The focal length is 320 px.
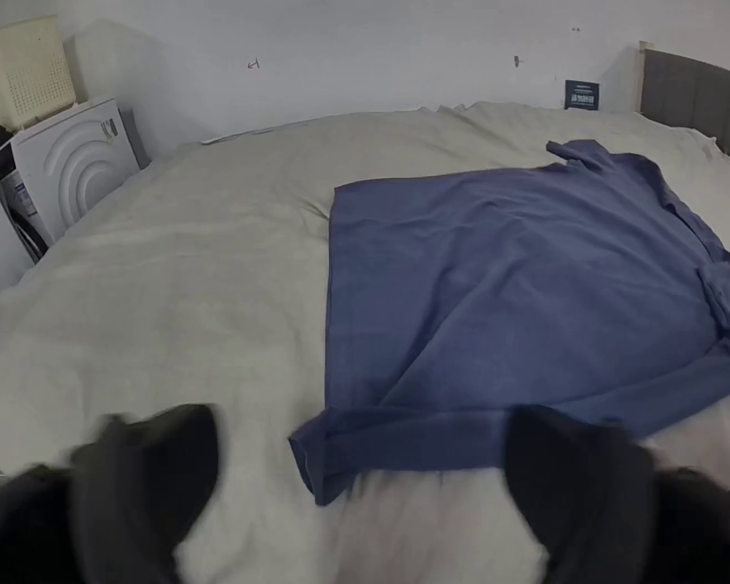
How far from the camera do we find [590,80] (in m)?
0.870

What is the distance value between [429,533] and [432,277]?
0.776 feet

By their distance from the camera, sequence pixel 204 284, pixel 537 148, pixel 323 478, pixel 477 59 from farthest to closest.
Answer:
pixel 477 59 → pixel 537 148 → pixel 204 284 → pixel 323 478

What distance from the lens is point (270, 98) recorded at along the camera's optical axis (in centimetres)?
100.9

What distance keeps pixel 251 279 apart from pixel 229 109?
1.045 meters

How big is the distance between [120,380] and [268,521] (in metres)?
0.217

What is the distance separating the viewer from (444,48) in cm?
87.3

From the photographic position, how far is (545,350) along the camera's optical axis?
240mm

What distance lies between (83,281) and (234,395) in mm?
417

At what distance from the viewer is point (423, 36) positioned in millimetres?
848

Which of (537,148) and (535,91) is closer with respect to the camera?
(537,148)

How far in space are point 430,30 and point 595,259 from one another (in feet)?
3.293

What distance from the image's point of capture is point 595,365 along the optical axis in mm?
219

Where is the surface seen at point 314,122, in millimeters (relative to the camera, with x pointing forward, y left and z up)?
(938, 167, 555)

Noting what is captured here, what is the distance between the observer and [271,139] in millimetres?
843

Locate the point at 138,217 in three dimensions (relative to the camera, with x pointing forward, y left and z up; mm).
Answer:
(558, 486, 149)

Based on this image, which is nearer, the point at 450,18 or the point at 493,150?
the point at 493,150

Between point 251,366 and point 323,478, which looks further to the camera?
point 251,366

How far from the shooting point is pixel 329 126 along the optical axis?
2.819 ft

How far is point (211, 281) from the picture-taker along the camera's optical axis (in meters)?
0.363

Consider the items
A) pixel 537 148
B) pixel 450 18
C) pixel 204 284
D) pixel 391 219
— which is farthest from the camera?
pixel 450 18

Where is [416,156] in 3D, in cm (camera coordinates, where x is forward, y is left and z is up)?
(58.6, -10.4, 26.7)

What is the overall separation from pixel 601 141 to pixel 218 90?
4.261 feet
